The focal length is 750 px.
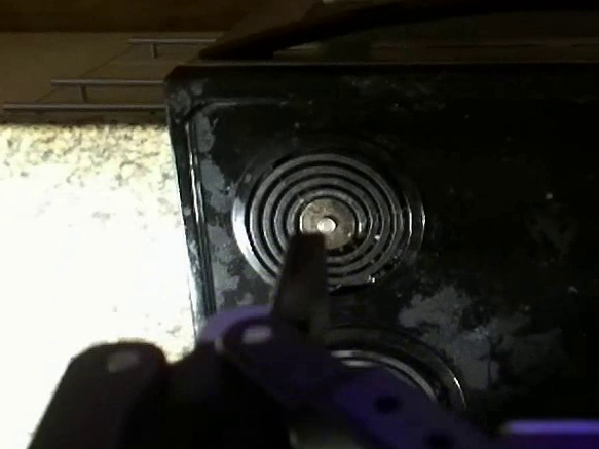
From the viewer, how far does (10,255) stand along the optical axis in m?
0.861

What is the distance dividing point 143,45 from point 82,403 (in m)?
1.298

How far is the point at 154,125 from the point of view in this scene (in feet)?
2.572

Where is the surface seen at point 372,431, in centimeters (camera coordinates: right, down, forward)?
(0.9, 2.4, 8.8)

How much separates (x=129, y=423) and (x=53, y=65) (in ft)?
3.761

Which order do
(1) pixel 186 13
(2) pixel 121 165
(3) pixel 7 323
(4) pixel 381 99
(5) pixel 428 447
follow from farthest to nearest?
(1) pixel 186 13 → (3) pixel 7 323 → (2) pixel 121 165 → (4) pixel 381 99 → (5) pixel 428 447

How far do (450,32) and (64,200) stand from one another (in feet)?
1.439

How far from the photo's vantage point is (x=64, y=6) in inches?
62.43

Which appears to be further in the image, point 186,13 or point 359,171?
point 186,13

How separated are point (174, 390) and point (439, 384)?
0.717 meters

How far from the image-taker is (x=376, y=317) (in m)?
0.772

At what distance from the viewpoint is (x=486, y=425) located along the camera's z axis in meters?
0.810

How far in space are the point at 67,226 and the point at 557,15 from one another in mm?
556

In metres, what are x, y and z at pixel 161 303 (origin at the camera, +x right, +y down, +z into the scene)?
(-0.149, 0.086, 0.860)

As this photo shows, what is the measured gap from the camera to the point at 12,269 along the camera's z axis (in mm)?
868

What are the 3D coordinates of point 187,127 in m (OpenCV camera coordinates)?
(-0.103, -0.091, 0.720)

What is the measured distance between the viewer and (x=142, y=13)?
5.144ft

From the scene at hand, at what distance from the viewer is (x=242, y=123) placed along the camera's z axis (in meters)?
0.711

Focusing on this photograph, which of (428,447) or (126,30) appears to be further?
(126,30)

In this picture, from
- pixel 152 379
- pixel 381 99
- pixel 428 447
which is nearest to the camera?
pixel 428 447

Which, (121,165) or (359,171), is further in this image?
(121,165)

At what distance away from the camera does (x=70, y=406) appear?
103 millimetres

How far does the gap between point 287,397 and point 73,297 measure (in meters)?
0.809
